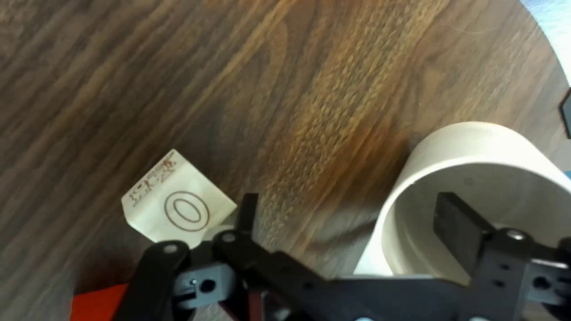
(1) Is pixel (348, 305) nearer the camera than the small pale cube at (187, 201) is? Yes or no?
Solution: yes
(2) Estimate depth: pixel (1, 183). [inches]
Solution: 4.8 inches
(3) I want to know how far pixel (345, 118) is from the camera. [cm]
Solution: 19.7 centimetres
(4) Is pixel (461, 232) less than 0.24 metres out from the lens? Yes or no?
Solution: yes
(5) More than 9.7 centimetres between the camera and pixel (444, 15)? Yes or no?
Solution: yes
